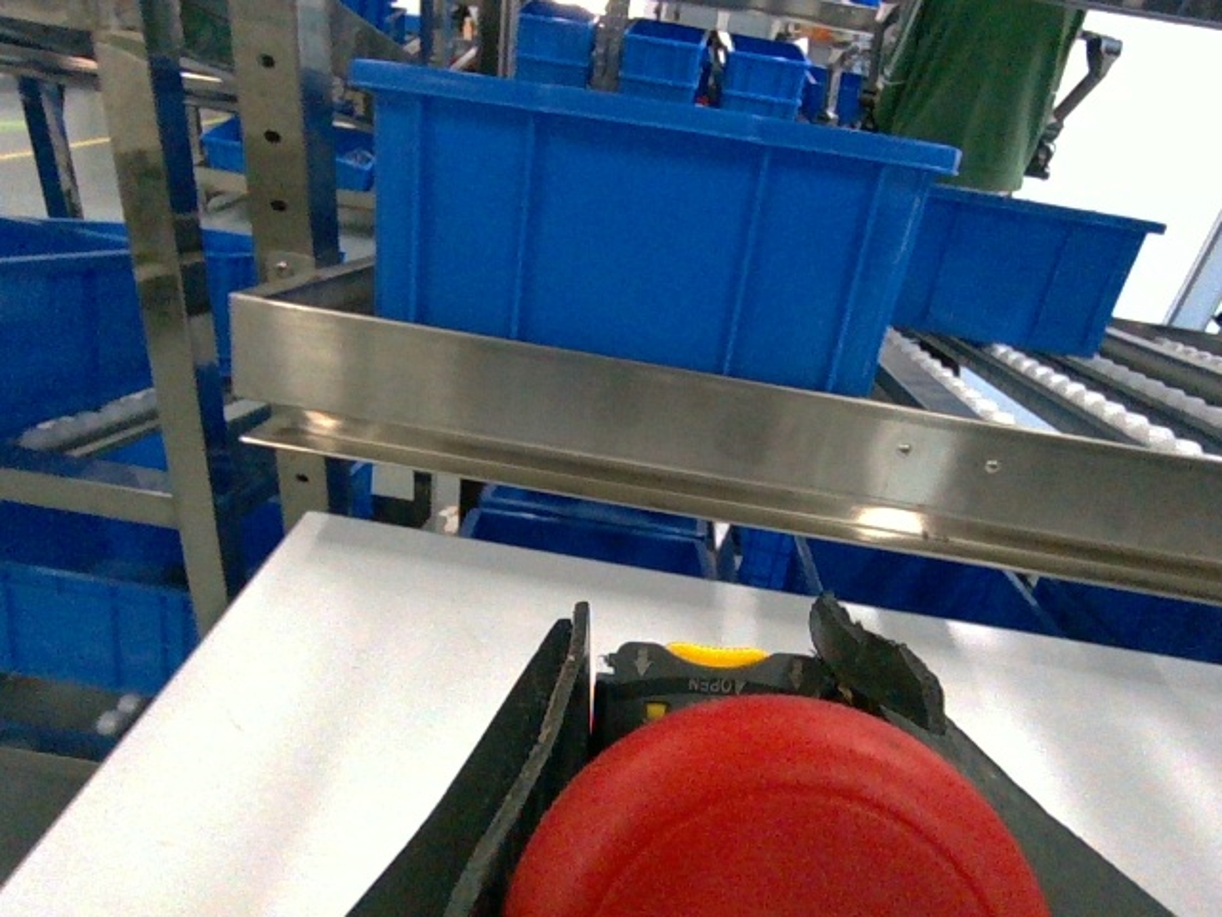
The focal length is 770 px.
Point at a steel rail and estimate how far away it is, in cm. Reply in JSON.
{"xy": [631, 430], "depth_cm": 49.6}
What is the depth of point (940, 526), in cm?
51.9
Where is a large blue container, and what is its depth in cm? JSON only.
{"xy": [650, 230], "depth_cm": 46.1}
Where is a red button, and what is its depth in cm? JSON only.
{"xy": [774, 812], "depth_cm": 6.0}
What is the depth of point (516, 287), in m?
0.48
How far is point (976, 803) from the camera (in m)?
0.06
